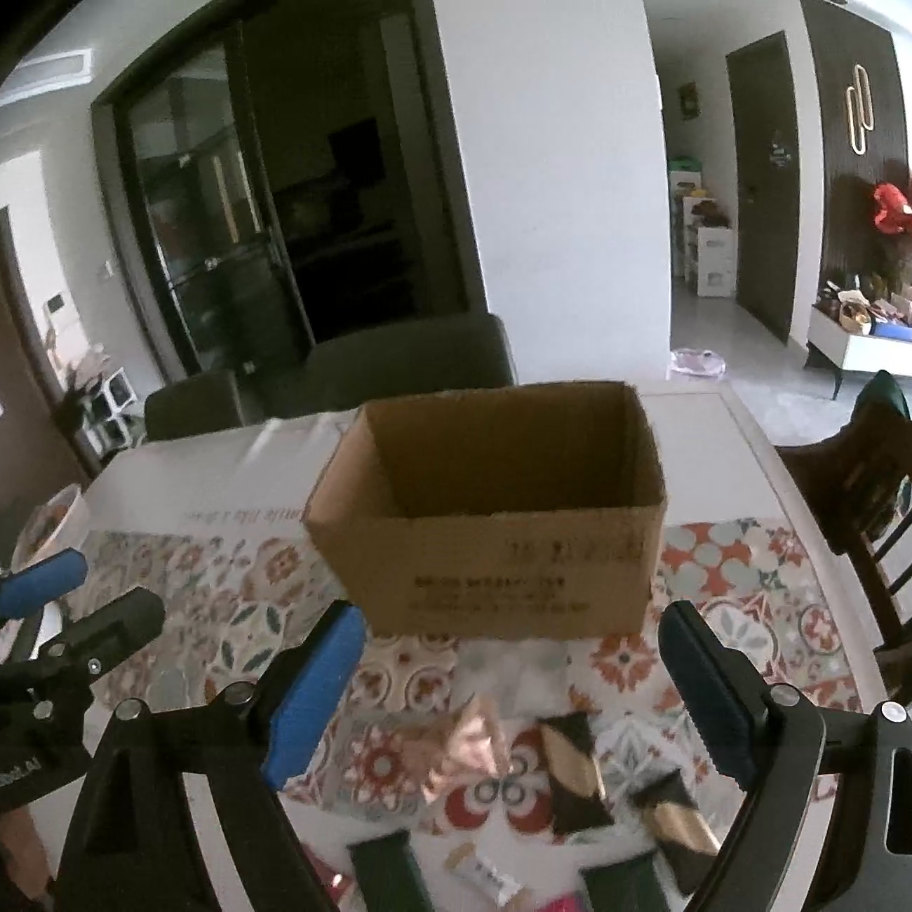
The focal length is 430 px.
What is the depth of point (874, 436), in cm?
44.4
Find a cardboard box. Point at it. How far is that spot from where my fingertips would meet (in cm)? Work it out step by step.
Where the fingertips would meet: pixel (515, 602), depth ≈ 12.9 cm
Cardboard box: pixel (511, 466), depth ≈ 39.5 cm
Forward = object depth - fingertip depth = 39.5 - 12.9 = 26.6 cm
Right of the fingertips ≈ -0.2 cm
Down from the fingertips ≈ -5.2 cm
Total distance = √(forward² + right² + down²) = √(26.6² + (-0.2)² + (-5.2)²) = 27.1 cm
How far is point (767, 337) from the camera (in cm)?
237.5
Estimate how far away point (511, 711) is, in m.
0.29
